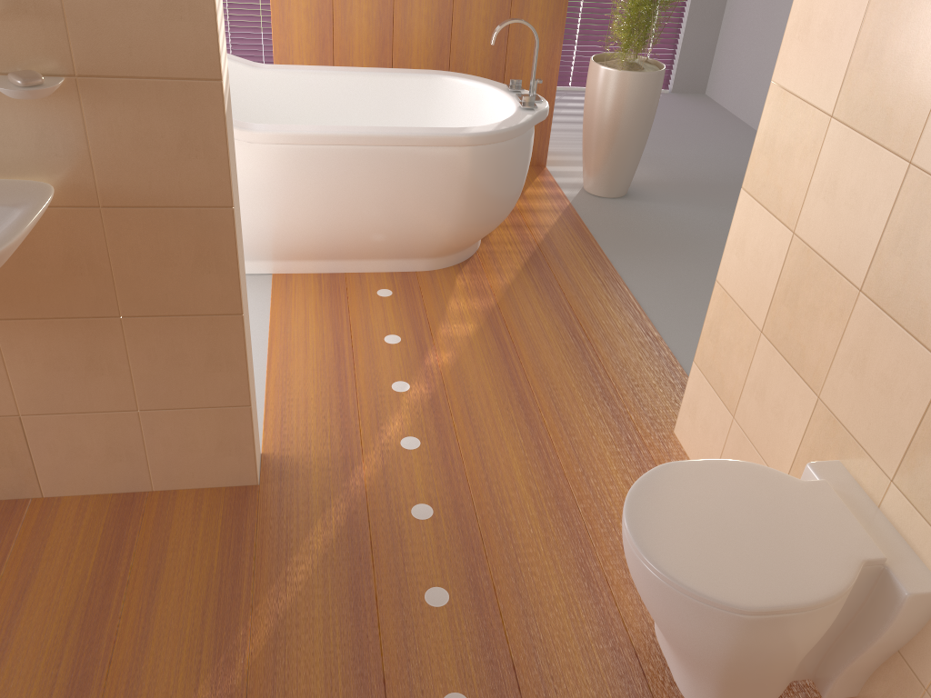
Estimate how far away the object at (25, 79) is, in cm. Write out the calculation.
Endpoints: (8, 79), (43, 77)
Real size ≈ 6.4 cm
Size in pixels = √((43 - 8)² + (79 - 77)²) = 35 px
Focal length ≈ 810 px
Distance = focal length × real size / size in pixels = 810 × 6.4 / 35 = 148.1 cm
